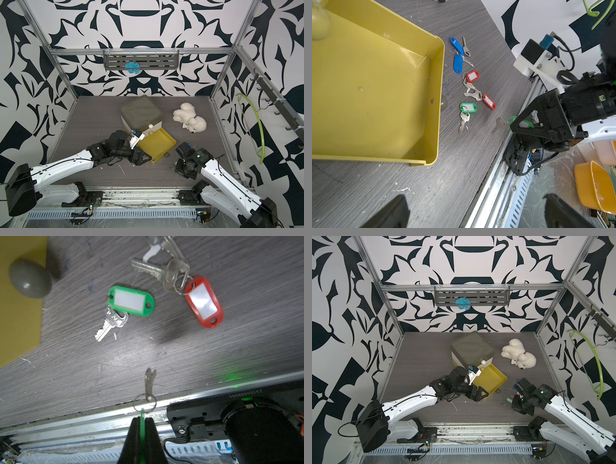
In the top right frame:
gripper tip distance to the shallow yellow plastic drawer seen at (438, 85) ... 19cm
